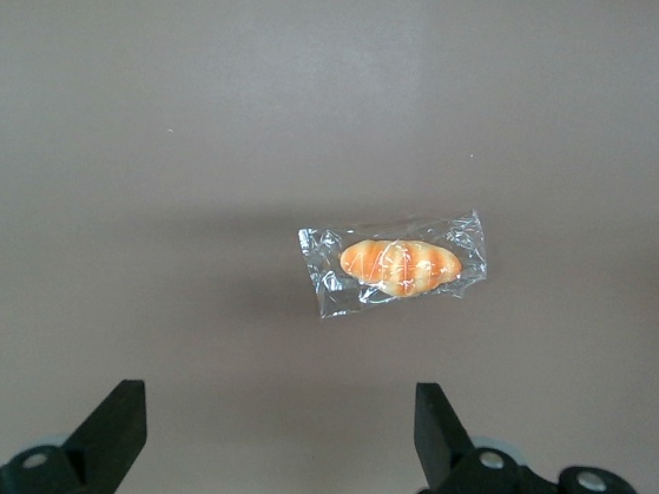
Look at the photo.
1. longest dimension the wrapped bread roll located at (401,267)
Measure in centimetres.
13.1cm
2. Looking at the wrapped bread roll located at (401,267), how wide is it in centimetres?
6.3cm
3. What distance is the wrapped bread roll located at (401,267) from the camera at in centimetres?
49.3cm
